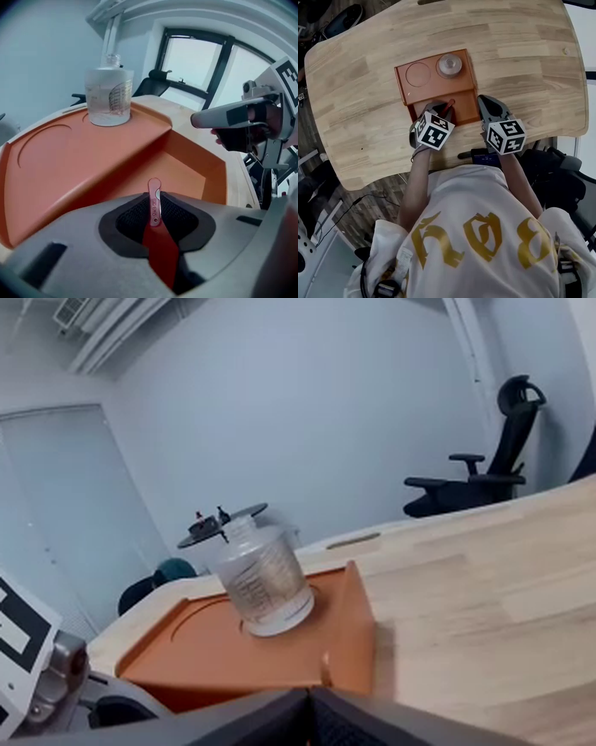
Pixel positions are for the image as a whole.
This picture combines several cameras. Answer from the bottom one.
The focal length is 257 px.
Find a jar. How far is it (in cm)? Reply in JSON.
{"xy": [260, 570], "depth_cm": 19.4}
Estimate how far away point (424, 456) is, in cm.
177.8
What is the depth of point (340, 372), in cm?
166.0
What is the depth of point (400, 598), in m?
0.31
